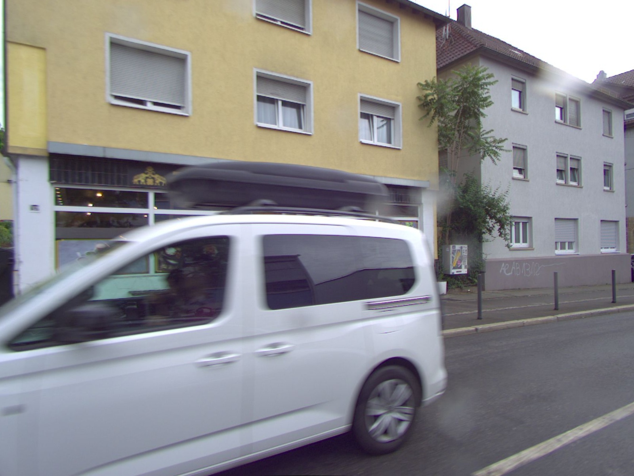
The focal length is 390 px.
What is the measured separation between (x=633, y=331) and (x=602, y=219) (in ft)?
56.3

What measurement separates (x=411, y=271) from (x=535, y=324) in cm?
626

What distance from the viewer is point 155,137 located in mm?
8993

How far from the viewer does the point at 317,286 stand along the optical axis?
2.71 metres

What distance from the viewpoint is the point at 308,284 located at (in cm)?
269

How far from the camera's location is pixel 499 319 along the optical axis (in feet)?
26.0

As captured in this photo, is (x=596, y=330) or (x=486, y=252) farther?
(x=486, y=252)

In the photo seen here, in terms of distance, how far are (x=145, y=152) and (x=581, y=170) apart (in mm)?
20715

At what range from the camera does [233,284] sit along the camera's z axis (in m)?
3.45

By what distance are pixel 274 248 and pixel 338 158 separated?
366 inches

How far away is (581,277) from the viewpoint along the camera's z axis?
774 inches

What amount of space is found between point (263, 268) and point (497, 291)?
13222 mm

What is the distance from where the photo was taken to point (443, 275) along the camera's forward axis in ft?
11.6

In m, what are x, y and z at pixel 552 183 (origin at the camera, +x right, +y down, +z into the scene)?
(11.09, -2.46, 18.66)

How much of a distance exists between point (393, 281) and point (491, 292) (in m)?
12.1

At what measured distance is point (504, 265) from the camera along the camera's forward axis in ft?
53.7

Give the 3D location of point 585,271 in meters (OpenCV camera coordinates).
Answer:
(13.44, 1.64, 19.91)

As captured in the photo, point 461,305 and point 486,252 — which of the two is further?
point 486,252

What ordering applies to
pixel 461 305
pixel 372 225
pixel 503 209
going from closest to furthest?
pixel 372 225 → pixel 461 305 → pixel 503 209

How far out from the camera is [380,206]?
358 centimetres

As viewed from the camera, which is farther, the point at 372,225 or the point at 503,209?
the point at 503,209

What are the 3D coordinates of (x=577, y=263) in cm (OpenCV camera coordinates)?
(1285, 122, 1957)

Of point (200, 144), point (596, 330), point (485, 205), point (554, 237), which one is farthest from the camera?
point (554, 237)
